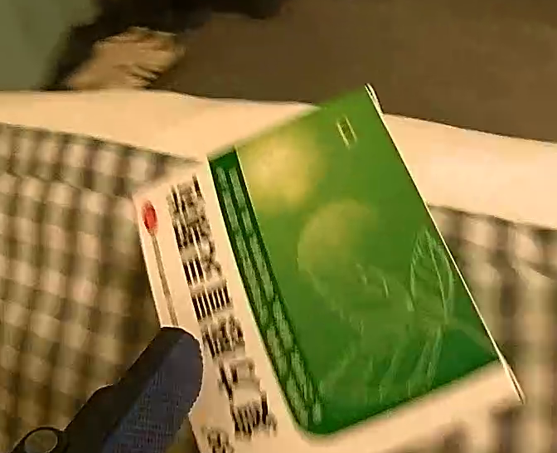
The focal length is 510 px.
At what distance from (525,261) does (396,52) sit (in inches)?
40.31

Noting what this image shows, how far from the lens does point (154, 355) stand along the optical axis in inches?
3.92

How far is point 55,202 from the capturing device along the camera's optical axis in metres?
0.21

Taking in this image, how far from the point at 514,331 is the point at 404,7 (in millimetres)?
1182

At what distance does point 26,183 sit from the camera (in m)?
0.22

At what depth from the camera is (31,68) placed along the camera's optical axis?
1.06 meters

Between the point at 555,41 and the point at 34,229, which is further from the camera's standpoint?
the point at 555,41

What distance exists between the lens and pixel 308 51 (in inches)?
44.49

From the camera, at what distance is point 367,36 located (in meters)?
1.13

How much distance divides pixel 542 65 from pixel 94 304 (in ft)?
3.73

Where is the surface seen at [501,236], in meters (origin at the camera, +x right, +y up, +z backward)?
(0.084, -0.004, -0.181)

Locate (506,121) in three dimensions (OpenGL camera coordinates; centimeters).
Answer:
(46.9, 21.8, -96.8)

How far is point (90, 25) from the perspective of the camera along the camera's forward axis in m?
1.21

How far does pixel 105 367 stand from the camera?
19.1 cm

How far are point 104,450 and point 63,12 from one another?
127.9 cm

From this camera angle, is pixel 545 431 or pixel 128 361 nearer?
pixel 545 431

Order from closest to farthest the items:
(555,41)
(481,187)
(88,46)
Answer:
(481,187) < (555,41) < (88,46)

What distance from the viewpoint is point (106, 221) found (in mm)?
207

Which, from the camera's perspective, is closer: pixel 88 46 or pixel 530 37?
pixel 530 37

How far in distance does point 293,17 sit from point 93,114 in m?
1.03

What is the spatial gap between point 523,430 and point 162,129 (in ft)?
0.69

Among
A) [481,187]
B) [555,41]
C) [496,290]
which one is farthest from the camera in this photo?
[555,41]

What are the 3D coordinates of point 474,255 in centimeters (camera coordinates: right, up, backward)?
(7.2, -1.2, -17.9)
